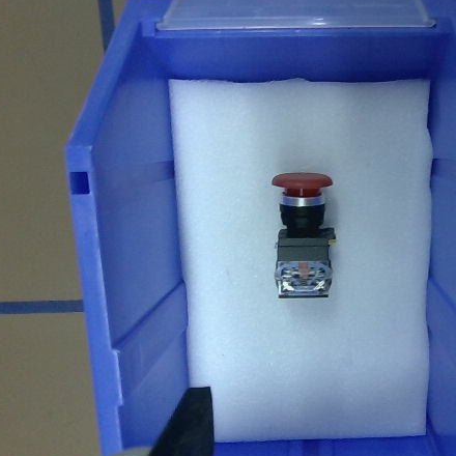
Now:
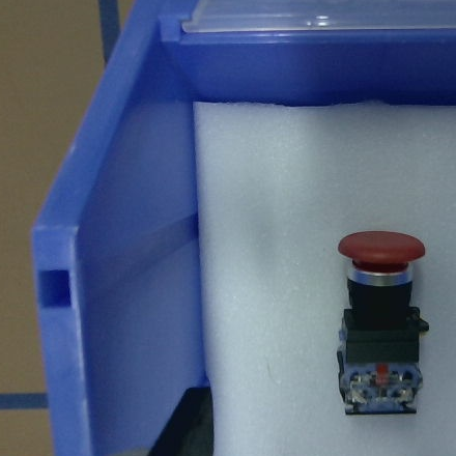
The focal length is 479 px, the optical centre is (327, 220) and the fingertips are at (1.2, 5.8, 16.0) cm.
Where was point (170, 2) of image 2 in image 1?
[148, 8]
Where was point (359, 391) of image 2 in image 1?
[288, 281]
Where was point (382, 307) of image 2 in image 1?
[302, 222]
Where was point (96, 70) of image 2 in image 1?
[97, 57]
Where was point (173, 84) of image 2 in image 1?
[152, 66]
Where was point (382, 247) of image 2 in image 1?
[302, 179]
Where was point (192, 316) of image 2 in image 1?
[170, 232]
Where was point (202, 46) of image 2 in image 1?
[171, 39]
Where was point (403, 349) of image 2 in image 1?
[318, 252]
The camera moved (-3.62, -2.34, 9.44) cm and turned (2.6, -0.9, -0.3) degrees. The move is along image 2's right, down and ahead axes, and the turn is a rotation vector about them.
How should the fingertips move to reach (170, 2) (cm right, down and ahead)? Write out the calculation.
In image 1: (148, 8)
Lens distortion: small
Without the rotation = (148, 8) rotated by (-2.6, 0.9, 0.3) degrees = (161, 34)
Disparity in y = 34 - 2 = 32 px
Pixels from centre = 34 - 220 = -186 px
Depth = (focal length * move down - pixels from centre * move ahead) / disparity = (479 * (-2.34) - (-186) * 9.44) / 32 = (-1120.86 - (-1755.84)) / 32 = 634.98 / 32 = 19.8 cm
Right of the camera = (x - centre x) * depth / focal length = (170 - 327) * 19.8 / 479 = -6.5 cm
Down from the camera = (y - centre y) * depth / focal length = (2 - 220) * 19.8 / 479 = -9.0 cm
From the fingertips = (right, down, depth) - fingertips = (-6.5, -9.0, 19.8) - (1.2, 5.8, 16.0) = (-7.7, -14.8, 3.8) cm
Would the fingertips close on that exact spot? no
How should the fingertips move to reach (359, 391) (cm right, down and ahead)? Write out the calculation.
In image 1: (288, 281)
Lens distortion: small
Without the rotation = (288, 281) rotated by (-2.6, 0.9, 0.3) degrees = (295, 303)
Disparity in y = 303 - 391 = -88 px
Pixels from centre = 303 - 220 = 83 px
Depth = (focal length * move down - pixels from centre * move ahead) / disparity = (479 * (-2.34) - 83 * 9.44) / (-88) = (-1120.86 - 783.52) / (-88) = -1904.38 / (-88) = 21.6 cm
Right of the camera = (x - centre x) * depth / focal length = (359 - 327) * 21.6 / 479 = 1.4 cm
Down from the camera = (y - centre y) * depth / focal length = (391 - 220) * 21.6 / 479 = 7.7 cm
From the fingertips = (right, down, depth) - fingertips = (1.4, 7.7, 21.6) - (1.2, 5.8, 16.0) = (0.2, 1.9, 5.6) cm
Would the fingertips close on that exact spot? no
